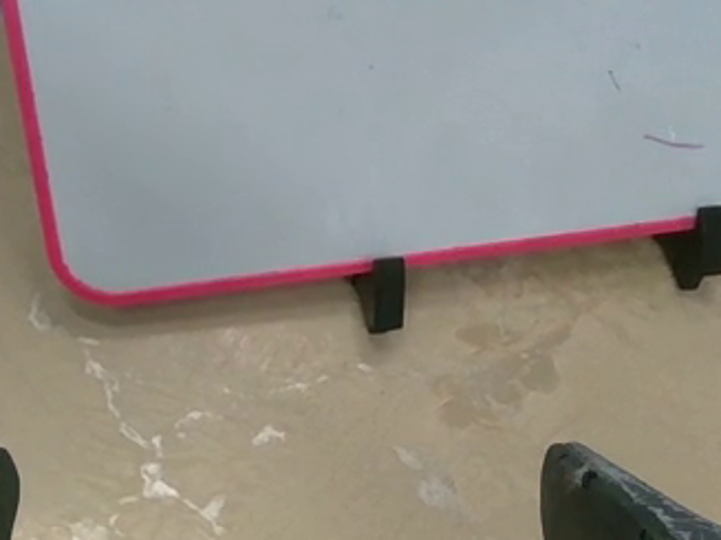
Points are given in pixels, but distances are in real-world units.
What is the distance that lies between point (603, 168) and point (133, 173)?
0.640 feet

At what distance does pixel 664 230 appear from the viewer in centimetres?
42.5

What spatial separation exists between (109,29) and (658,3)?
0.710ft

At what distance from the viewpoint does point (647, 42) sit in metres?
0.393

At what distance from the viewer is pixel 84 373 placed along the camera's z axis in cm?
38.2

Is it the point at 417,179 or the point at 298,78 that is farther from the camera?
the point at 417,179

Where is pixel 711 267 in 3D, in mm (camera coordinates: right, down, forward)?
(156, -1, 428)

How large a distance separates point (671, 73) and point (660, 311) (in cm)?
11.0

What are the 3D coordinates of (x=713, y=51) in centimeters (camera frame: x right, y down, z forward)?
(14.6, -9.0, 40.2)

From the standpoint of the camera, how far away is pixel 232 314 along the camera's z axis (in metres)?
0.404

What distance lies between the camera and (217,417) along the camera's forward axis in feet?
1.261

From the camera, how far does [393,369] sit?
0.407m

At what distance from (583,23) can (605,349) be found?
0.469 feet

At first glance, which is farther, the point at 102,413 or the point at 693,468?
the point at 693,468

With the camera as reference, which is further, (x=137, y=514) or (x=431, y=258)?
(x=431, y=258)

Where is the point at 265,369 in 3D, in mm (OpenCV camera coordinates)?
(-40, 42, 397)

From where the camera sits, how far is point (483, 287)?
1.417 feet

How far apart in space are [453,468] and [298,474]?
0.212 ft

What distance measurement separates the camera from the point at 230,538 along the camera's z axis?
0.365m

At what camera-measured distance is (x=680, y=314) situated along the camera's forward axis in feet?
1.458

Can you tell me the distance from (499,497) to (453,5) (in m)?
0.198
